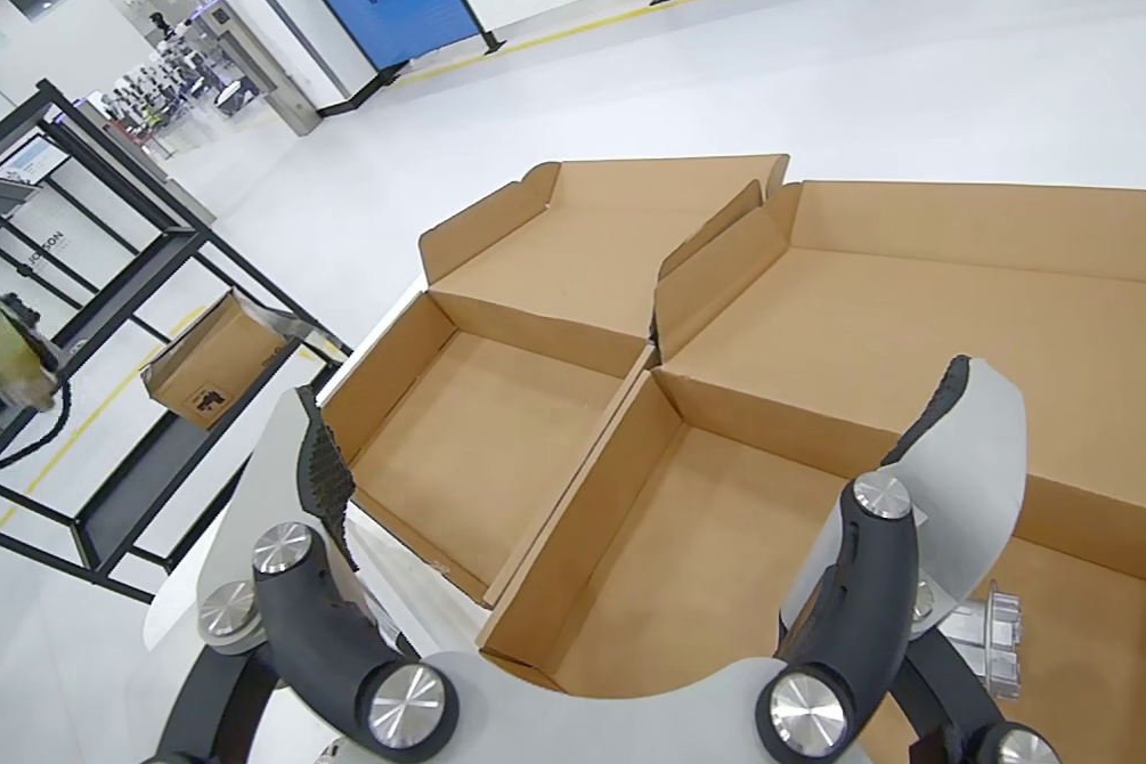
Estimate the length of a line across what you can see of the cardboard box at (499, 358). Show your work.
Actual size ≈ 45.8 cm
Opposite edges: (387, 526), (631, 162)
Size in the image = √((631 - 387)² + (526 - 162)²) = 438 px
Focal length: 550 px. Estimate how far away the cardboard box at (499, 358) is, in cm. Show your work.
Distance from the camera = focal length · actual size / size in the image = 550 · 45.8 / 438 = 57.5 cm
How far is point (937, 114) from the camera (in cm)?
152.0
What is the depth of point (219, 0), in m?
3.246
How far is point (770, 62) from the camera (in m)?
2.129
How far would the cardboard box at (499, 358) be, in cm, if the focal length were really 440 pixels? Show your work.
Distance from the camera = focal length · actual size / size in the image = 440 · 45.8 / 438 = 46.0 cm
